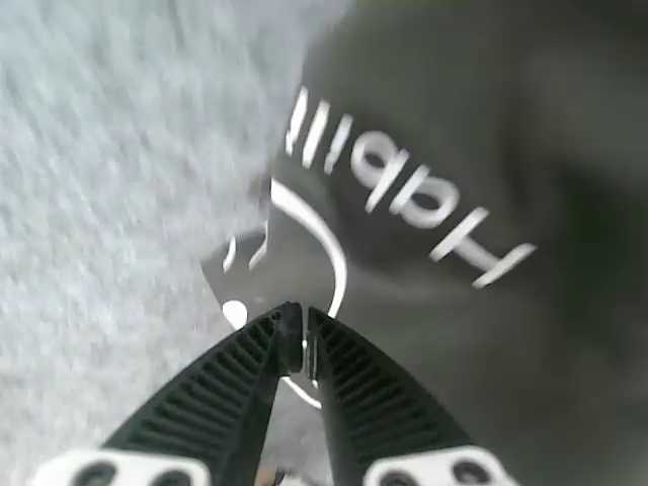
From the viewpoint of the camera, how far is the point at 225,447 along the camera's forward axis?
8.2cm

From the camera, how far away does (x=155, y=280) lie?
0.208m

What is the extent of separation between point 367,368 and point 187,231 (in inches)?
4.71

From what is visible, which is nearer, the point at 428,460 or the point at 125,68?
the point at 428,460

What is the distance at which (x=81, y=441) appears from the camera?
267mm

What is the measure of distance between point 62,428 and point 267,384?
221mm

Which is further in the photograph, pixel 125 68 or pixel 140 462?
pixel 125 68

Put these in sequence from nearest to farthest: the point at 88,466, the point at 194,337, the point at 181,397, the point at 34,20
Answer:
the point at 88,466 < the point at 181,397 < the point at 34,20 < the point at 194,337

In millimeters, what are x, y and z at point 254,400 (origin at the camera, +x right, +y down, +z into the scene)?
(-17, 33, 96)

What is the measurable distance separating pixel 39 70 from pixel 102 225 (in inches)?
2.49

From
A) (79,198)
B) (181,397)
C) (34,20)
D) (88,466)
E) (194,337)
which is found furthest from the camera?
(194,337)

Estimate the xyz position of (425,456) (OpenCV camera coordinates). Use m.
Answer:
(0.015, 0.035, 0.076)

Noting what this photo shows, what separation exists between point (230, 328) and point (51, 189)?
0.097 m

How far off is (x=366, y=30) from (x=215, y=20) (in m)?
0.052

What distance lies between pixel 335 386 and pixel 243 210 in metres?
0.108

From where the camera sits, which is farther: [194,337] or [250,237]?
[194,337]

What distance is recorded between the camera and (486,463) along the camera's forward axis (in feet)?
0.246

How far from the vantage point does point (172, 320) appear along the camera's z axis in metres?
0.219

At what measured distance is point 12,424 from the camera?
10.32 inches

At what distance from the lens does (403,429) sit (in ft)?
0.283

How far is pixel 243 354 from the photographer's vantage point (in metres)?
0.107

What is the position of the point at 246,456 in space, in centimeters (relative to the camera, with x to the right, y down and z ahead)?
(-1.7, 4.2, 9.0)

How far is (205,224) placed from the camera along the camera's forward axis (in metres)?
0.193
